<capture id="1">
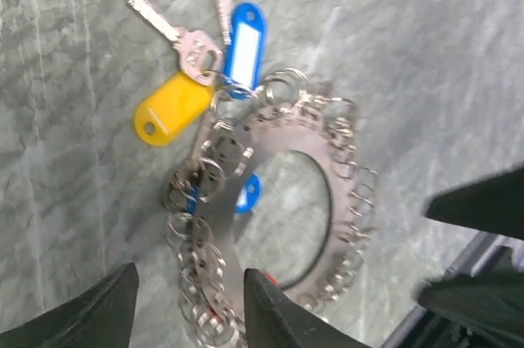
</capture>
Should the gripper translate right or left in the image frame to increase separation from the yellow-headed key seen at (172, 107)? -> right
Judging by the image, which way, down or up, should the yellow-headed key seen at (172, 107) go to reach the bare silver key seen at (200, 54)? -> up
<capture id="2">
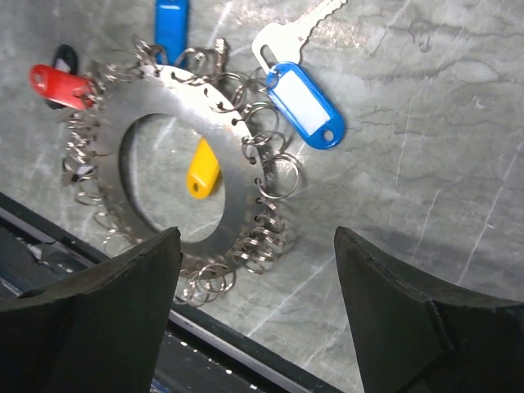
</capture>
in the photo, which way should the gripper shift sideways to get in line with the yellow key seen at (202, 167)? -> left
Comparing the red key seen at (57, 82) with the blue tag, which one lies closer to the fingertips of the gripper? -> the blue tag
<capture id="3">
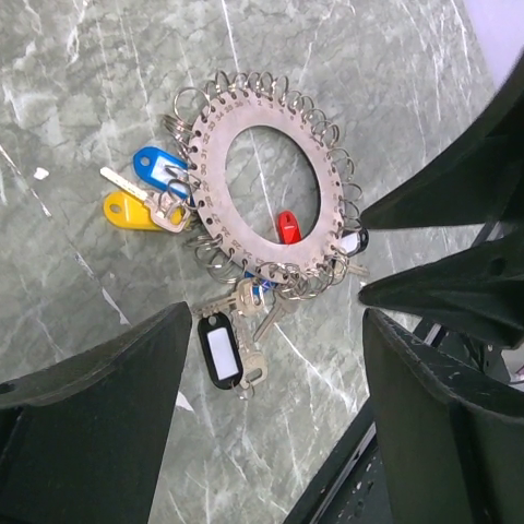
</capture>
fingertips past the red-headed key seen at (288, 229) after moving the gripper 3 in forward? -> no
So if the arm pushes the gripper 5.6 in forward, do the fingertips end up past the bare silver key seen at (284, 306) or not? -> yes
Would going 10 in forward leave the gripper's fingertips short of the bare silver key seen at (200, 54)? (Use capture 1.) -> no
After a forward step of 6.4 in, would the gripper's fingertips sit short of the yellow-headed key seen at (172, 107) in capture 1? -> no
